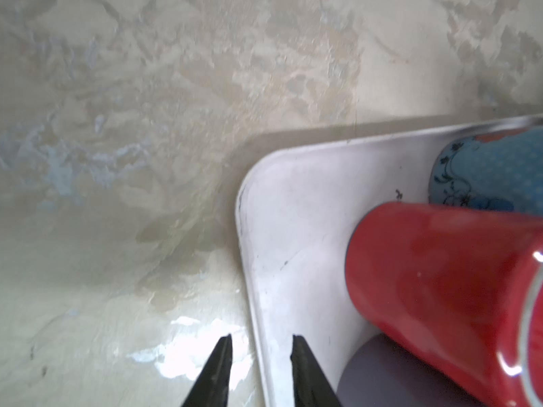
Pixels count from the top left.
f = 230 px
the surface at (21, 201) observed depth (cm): 10.6
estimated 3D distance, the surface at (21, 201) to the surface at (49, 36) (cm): 7.8
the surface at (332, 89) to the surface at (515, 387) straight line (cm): 16.0
